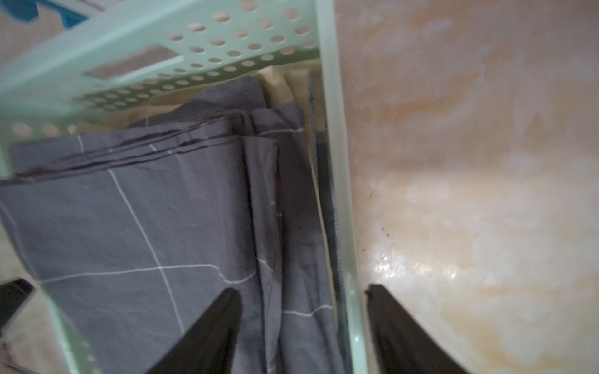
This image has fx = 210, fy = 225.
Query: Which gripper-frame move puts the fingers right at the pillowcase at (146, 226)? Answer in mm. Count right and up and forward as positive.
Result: [-96, +8, +42]
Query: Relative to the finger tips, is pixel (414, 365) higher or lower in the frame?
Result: lower
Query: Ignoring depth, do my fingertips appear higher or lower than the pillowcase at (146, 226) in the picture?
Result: lower
